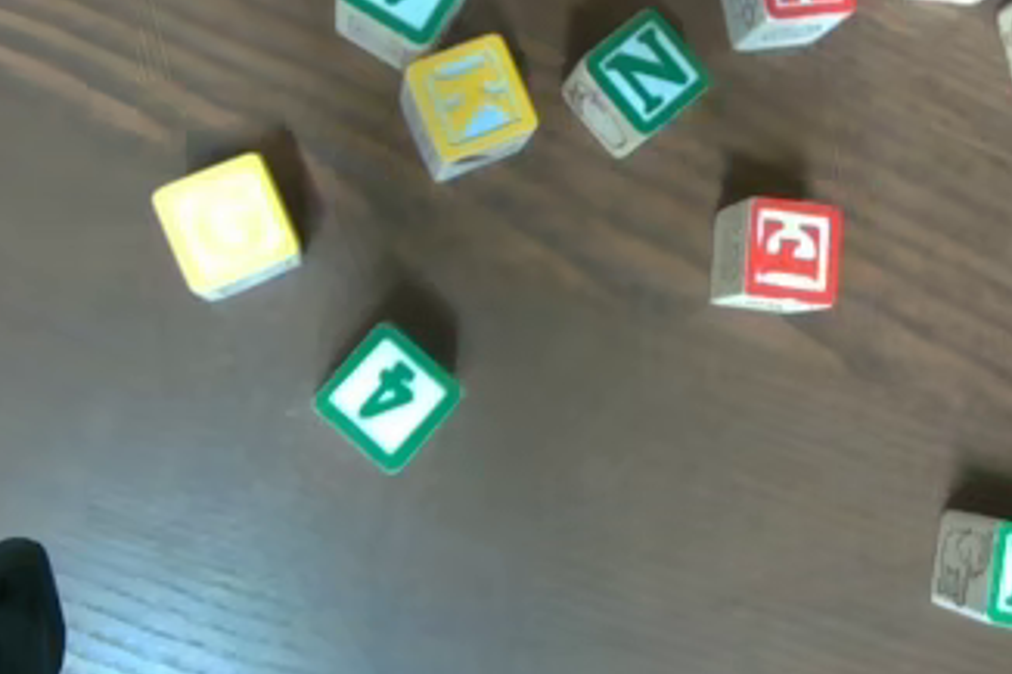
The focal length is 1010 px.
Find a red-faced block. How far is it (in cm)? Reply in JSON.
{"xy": [777, 237], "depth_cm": 29.8}
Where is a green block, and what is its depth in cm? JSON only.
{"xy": [386, 399], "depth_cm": 27.1}
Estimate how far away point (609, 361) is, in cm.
31.5
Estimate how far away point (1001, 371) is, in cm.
34.0
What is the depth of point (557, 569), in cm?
30.3
